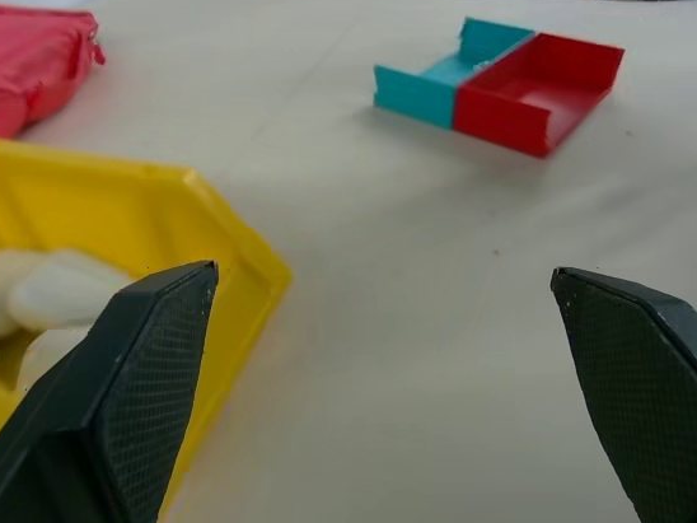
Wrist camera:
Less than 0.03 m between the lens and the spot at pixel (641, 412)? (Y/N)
N.
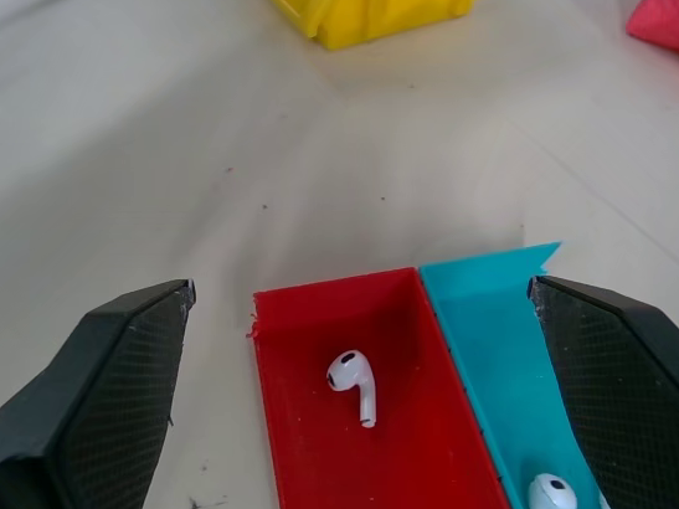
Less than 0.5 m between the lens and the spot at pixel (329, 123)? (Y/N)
Y.
